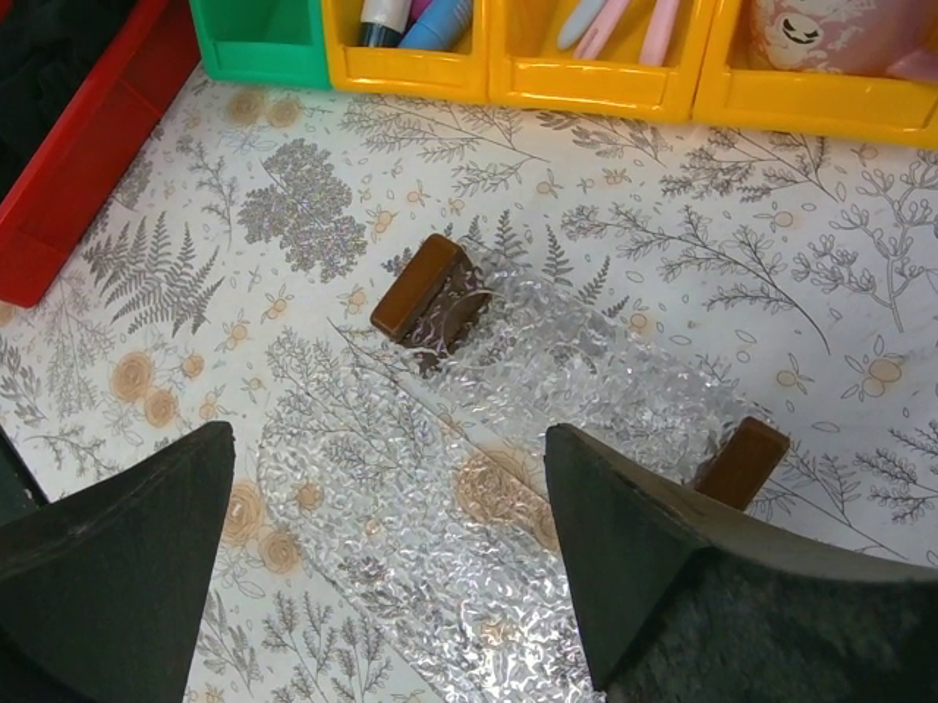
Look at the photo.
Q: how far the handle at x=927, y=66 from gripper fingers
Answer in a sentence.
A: The Euclidean distance from the gripper fingertips to the handle at x=927, y=66 is 33.1 centimeters.
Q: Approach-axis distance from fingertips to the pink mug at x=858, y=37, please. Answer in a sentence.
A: The remaining forward travel before the fingers are even with the pink mug at x=858, y=37 is 21.9 centimeters.
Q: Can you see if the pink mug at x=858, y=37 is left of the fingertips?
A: no
